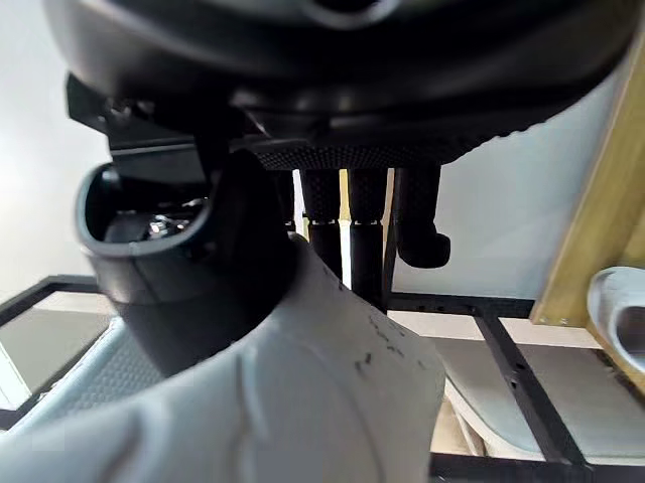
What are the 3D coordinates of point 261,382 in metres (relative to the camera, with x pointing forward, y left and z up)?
(0.052, 0.012, -0.024)

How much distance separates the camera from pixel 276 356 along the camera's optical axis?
5.7 cm

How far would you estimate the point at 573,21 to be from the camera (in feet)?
0.136

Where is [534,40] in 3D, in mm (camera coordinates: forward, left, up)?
(42, -29, 29)

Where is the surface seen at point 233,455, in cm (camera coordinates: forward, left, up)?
(4.5, 1.4, -3.1)

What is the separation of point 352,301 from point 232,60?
2.36 inches

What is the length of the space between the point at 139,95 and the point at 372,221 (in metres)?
0.092

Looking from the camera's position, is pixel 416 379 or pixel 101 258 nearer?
pixel 101 258

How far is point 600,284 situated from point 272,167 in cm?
46.2

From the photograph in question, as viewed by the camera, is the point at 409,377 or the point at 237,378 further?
the point at 409,377

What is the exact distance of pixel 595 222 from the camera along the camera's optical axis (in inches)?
13.70

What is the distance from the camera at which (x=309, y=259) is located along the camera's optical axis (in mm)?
79

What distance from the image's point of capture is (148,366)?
61 mm

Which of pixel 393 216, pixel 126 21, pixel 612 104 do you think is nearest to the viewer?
pixel 126 21

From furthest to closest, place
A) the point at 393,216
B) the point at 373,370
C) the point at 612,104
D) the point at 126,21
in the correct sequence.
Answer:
the point at 612,104 → the point at 393,216 → the point at 373,370 → the point at 126,21

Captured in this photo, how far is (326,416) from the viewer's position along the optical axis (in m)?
0.056

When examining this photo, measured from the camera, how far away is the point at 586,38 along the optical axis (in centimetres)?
4.3

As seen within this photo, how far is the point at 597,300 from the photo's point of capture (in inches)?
14.80

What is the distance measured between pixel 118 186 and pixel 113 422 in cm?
3.7

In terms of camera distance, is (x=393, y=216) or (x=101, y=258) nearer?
(x=101, y=258)

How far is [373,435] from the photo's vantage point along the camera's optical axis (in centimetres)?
6.1

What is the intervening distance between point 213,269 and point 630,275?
0.469 meters

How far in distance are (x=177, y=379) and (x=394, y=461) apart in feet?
0.150
